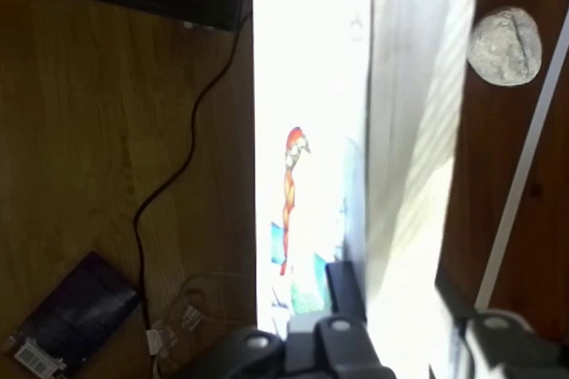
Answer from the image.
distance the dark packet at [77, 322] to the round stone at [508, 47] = 0.709 metres.
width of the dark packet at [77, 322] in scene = 0.110 metres.
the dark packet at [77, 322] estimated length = 0.194 metres.
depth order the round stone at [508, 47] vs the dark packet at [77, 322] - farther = The dark packet.
